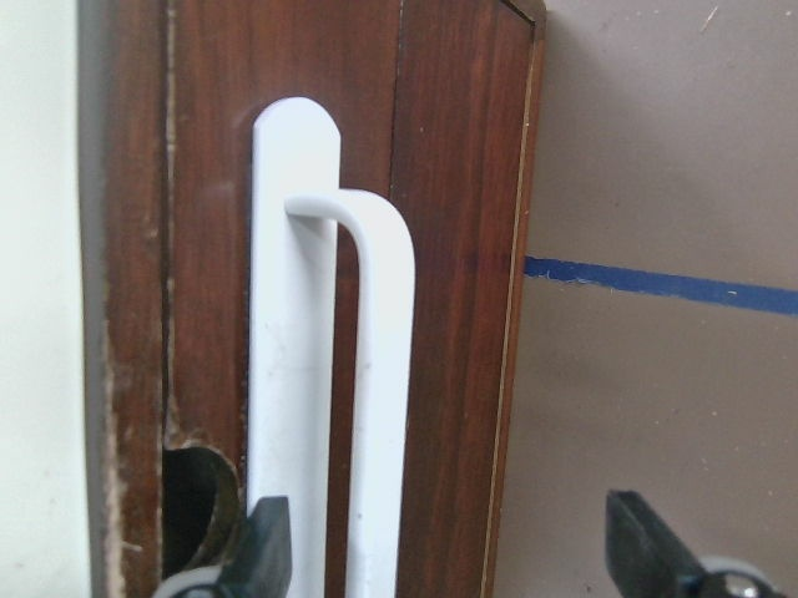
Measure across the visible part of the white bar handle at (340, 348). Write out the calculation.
Actual size ≈ 3.9 cm
Edge pixels: (251, 347), (409, 350)
Size in the image = √((409 - 251)² + (350 - 347)²) = 158 px
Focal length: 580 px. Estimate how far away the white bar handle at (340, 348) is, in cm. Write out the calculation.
Distance from the camera = focal length · actual size / size in the image = 580 · 3.9 / 158 = 14.3 cm
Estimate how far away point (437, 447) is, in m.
0.239
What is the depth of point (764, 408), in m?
0.231
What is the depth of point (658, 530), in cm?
12.4
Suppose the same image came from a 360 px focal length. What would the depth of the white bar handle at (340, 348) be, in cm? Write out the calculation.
Distance from the camera = focal length · actual size / size in the image = 360 · 3.9 / 158 = 8.9 cm
